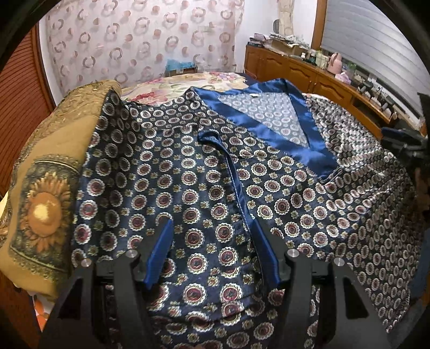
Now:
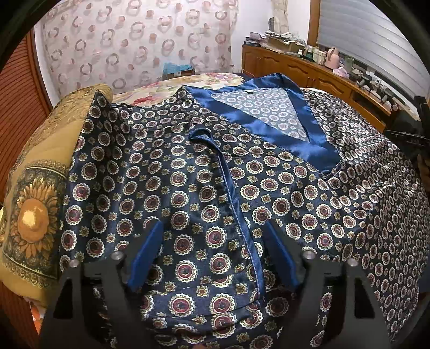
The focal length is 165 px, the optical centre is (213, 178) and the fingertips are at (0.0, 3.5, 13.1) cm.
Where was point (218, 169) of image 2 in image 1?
[226, 170]
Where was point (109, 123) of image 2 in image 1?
[121, 121]
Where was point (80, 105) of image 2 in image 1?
[90, 100]
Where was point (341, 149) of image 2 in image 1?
[339, 156]
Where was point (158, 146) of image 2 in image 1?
[168, 146]
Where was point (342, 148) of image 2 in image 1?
[339, 155]
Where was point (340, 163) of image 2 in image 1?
[337, 169]
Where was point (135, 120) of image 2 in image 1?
[143, 118]
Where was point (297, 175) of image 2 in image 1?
[297, 178]
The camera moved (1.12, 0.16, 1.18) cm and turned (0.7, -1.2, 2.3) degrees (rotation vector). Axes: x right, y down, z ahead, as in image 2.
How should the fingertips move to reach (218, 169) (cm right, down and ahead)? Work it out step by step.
In image 1: (226, 170)
Lens distortion: small
Without the rotation = (226, 170) rotated by (-0.7, 1.2, -2.3) degrees = (229, 171)
Shift in x = 229 - 218 = 11 px
Pixels from centre = 229 - 213 = 16 px
Depth = (focal length * move right - pixels from centre * move ahead) / shift = (165 * 1.12 - 16 * 1.18) / 11 = (184.8 - 18.88) / 11 = 165.92 / 11 = 15.1 cm
Right of the camera = (x - centre x) * depth / focal length = (218 - 213) * 15.1 / 165 = 0.5 cm
Down from the camera = (y - centre y) * depth / focal length = (169 - 178) * 15.1 / 165 = -0.8 cm
From the fingertips = (right, down, depth) - fingertips = (0.5, -0.8, 15.1) - (0.0, 3.5, 13.1) = (0.5, -4.3, 2.0) cm
Between the fingers? no
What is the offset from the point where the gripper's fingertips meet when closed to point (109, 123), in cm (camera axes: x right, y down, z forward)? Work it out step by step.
In image 1: (121, 121)
Lens distortion: too large to triangulate
Depth: about 14.7 cm
Right of the camera: about -11.3 cm
Down from the camera: about -6.0 cm
From the fingertips = (right, down, depth) - fingertips = (-11.3, -6.0, 14.7) - (0.0, 3.5, 13.1) = (-11.3, -9.5, 1.6) cm
Between the fingers? no
